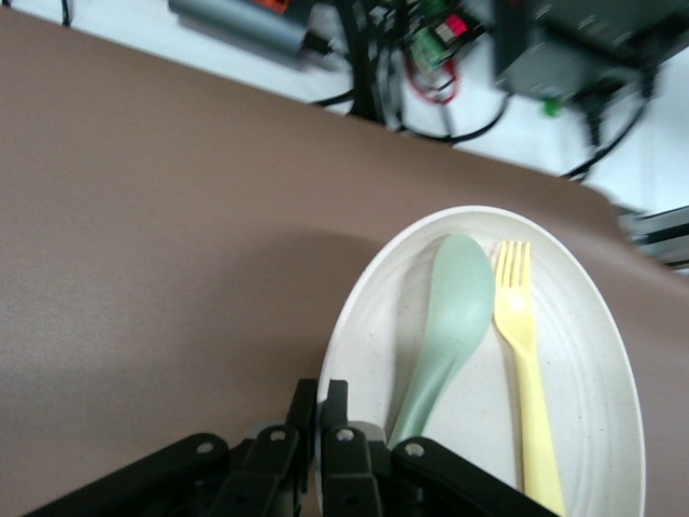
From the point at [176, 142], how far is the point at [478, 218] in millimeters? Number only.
198
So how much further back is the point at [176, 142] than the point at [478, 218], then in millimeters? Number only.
61
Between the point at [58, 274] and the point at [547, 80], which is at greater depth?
point at [547, 80]
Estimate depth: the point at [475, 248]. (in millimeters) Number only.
214
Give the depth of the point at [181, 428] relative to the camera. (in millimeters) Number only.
241
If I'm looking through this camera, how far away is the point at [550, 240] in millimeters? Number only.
213
